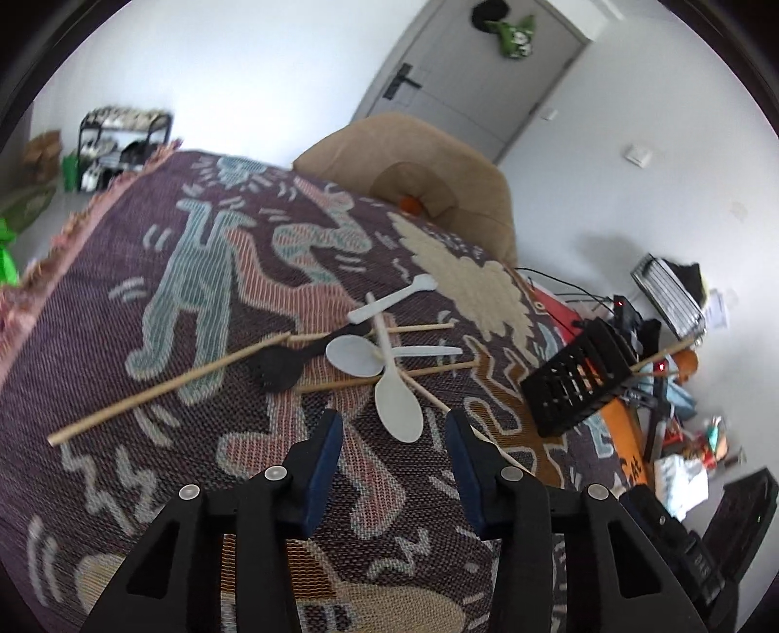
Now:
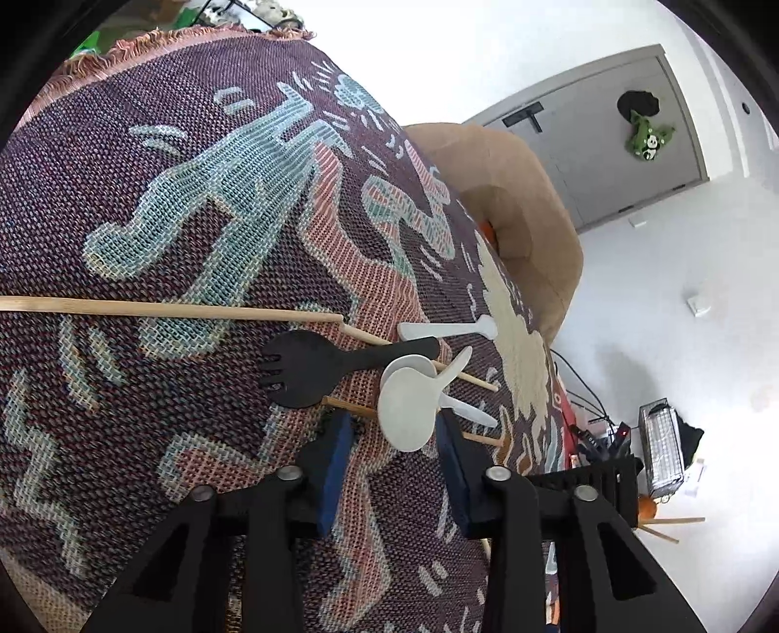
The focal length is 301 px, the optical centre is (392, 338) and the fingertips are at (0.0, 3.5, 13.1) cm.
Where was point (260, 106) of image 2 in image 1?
[176, 229]
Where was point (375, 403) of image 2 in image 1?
[335, 374]
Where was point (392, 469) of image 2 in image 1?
[369, 411]
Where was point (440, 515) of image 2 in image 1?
[431, 434]
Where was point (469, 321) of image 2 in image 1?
[404, 286]
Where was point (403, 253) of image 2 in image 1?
[323, 269]
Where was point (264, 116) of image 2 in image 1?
[182, 235]
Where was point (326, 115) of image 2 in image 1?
[223, 204]
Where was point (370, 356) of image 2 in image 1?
[319, 346]
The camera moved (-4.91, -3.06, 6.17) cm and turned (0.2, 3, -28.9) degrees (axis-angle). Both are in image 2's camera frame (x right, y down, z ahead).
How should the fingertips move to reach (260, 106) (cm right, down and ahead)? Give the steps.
In image 1: (176, 229)
Lens distortion: too large to triangulate
Depth by eye ≈ 14.3 cm
Right of the camera ≈ -8.9 cm
Down from the camera ≈ -15.8 cm
From the fingertips = (right, down, depth) − fingertips = (-8.9, -15.8, 14.3) − (0.0, 3.5, 13.1) = (-8.9, -19.3, 1.2) cm
Between the fingers? no
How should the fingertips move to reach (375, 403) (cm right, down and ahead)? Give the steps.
In image 1: (335, 374)
Lens distortion: small
Corrected for the turn = (335, 374) rotated by (-0.2, -3, 28.9) degrees = (308, 339)
Disparity in x = 308 − 375 = -67 px
Pixels from centre = 308 − 392 = -84 px
Depth = (focal length × move right − pixels from centre × move ahead) / disparity = (301 × (-4.91) − (-84) × 6.17) / (-67) = (-1477.91 − (-518.28)) / (-67) = -959.63 / (-67) = 14.3 cm
Right of the camera = (x − centre x) × depth / focal length = (375 − 392) × 14.3 / 301 = -0.8 cm
Down from the camera = (y − centre y) × depth / focal length = (403 − 338) × 14.3 / 301 = 3.1 cm
From the fingertips = (right, down, depth) − fingertips = (-0.8, 3.1, 14.3) − (0.0, 3.5, 13.1) = (-0.8, -0.4, 1.2) cm
Between the fingers? maybe
